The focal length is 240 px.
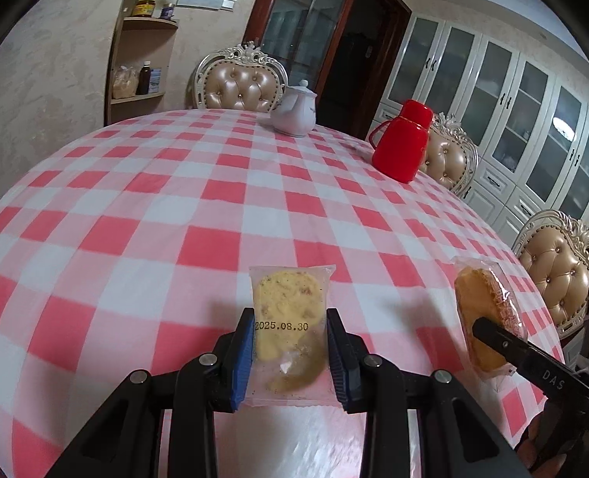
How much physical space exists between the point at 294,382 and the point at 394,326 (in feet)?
0.451

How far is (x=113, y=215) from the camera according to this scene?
0.203 meters

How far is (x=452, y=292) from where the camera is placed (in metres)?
0.262

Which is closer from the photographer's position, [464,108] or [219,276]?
[219,276]

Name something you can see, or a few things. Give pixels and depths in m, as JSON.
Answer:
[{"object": "corner shelf", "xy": [138, 98], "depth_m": 0.685}, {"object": "yellow biscuit", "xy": [287, 307], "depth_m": 0.112}, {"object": "red thermos jug", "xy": [403, 141], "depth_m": 0.539}, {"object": "white teapot", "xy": [295, 114], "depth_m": 0.548}, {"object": "red-and-white checked table", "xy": [216, 203], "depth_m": 0.267}, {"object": "bread packet", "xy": [487, 315], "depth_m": 0.140}]

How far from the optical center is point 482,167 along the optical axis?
1.386 meters

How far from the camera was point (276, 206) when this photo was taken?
0.297m

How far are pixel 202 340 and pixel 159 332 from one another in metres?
0.031

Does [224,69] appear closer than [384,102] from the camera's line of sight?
Yes

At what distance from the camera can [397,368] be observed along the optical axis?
2.63 inches

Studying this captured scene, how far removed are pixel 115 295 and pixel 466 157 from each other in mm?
1401

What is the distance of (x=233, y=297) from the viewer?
175 mm

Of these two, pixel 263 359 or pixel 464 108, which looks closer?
pixel 263 359

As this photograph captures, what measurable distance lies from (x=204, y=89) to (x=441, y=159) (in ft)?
4.156

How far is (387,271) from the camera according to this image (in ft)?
0.836

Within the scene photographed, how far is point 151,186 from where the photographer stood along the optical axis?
0.261m

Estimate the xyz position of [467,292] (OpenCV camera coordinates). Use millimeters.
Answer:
(143, 41, 156)

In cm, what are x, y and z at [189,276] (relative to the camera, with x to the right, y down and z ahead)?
(-8.4, 2.9, 17.7)
